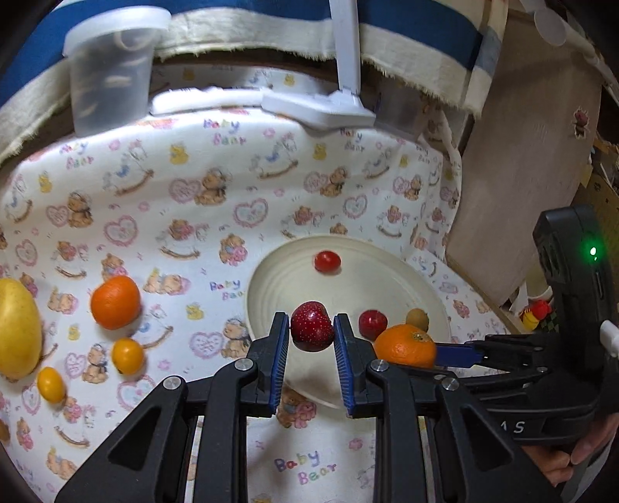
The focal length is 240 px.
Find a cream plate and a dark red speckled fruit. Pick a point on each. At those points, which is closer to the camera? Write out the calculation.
Cream plate: pixel (270, 279), depth: about 22.4 cm
Dark red speckled fruit: pixel (312, 327), depth: about 11.2 cm
Compare the depths: 11.2 < 22.4
Answer: dark red speckled fruit
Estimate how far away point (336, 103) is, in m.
0.215
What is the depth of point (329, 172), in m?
0.242
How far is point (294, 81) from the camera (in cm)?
25.3
